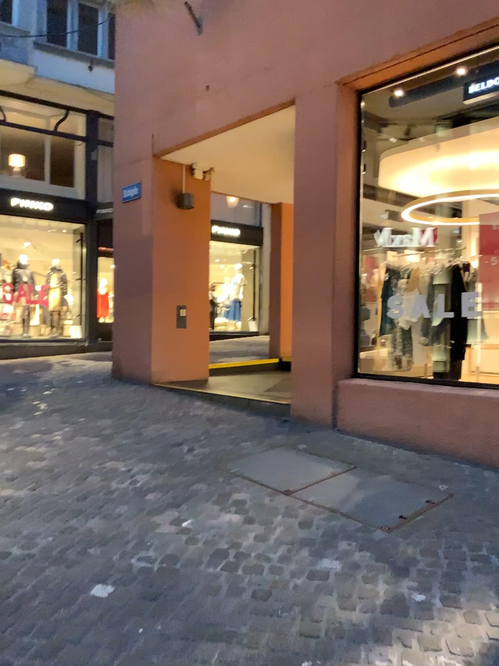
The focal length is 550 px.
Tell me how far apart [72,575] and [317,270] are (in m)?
3.22

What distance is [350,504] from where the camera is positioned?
316cm

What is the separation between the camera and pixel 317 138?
4980 millimetres

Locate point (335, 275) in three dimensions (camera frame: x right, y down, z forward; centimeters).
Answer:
(76, -44, 480)

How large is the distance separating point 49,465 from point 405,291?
10.6 ft

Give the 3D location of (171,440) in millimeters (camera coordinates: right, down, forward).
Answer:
(-627, 927, 4488)

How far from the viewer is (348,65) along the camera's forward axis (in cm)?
469

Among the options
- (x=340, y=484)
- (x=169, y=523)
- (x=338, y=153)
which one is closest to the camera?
(x=169, y=523)

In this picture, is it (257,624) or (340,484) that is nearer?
(257,624)

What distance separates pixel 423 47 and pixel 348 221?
4.71 feet

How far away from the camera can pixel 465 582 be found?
2.33m

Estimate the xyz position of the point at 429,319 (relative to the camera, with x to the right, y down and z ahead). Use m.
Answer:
(1.56, -0.05, 4.75)

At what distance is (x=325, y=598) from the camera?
2213 mm

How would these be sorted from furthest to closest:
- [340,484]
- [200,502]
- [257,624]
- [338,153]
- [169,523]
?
[338,153], [340,484], [200,502], [169,523], [257,624]

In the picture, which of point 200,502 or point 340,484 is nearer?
point 200,502

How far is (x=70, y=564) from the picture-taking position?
2537 mm

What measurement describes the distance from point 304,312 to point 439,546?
261 cm

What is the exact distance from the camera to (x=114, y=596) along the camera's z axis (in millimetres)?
2266

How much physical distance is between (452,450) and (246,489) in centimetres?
160

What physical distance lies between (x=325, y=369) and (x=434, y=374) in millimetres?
951

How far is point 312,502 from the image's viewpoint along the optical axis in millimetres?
3215

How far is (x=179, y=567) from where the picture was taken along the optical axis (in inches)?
97.9

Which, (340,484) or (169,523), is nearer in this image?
(169,523)
